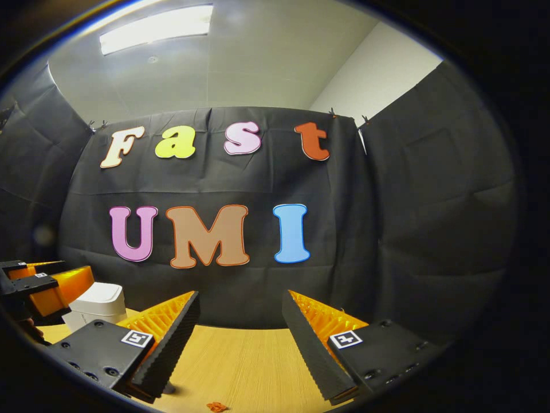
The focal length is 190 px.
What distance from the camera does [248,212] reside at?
31.79 inches

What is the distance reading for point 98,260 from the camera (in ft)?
1.91

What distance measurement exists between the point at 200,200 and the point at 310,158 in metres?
0.61

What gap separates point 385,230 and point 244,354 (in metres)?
0.90

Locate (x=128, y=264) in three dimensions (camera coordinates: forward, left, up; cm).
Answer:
(63.7, 67.2, -29.7)

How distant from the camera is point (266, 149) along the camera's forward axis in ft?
3.08

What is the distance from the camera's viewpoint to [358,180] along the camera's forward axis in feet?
3.18

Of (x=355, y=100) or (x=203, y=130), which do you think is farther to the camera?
(x=355, y=100)

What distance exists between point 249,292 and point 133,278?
56.2cm

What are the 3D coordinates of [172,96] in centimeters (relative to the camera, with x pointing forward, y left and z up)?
(156.0, 105.3, 147.8)

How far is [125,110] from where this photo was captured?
1.41 m

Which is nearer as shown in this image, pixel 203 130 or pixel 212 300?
pixel 212 300

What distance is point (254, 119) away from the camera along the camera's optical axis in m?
1.04

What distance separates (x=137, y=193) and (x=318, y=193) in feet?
2.92

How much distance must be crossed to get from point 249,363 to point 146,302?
593 millimetres

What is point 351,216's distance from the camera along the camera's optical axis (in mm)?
887

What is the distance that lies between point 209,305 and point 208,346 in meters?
0.23

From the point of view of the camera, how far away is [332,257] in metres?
0.80

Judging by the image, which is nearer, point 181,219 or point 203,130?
point 181,219

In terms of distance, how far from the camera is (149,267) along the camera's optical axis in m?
0.67

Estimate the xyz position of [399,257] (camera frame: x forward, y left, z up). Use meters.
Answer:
(0.749, -0.627, -0.251)
